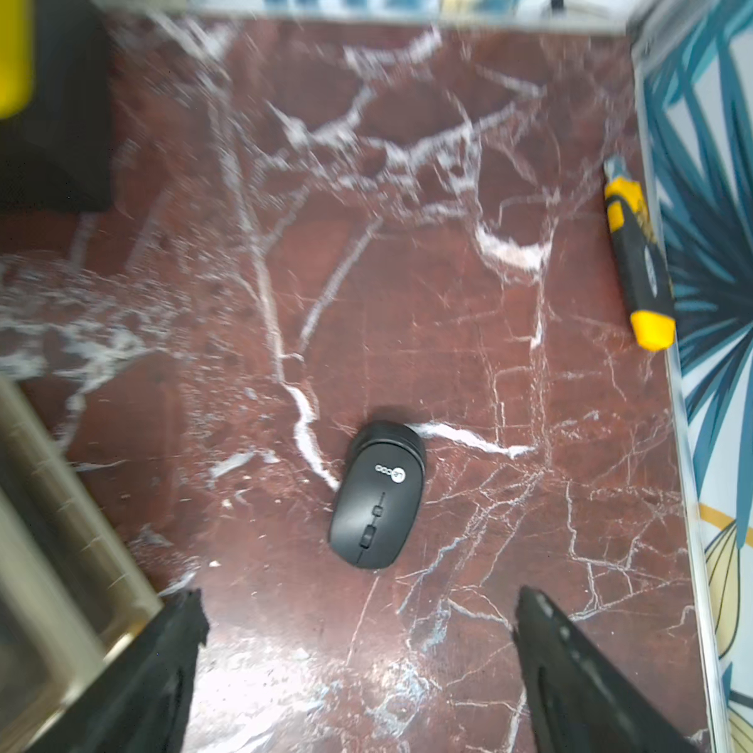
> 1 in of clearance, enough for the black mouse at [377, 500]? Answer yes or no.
No
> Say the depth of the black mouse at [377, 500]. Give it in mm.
295
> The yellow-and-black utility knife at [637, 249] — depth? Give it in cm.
34.5
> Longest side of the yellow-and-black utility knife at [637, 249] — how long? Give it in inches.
6.4
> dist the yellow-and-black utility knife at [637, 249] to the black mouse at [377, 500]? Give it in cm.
28.2
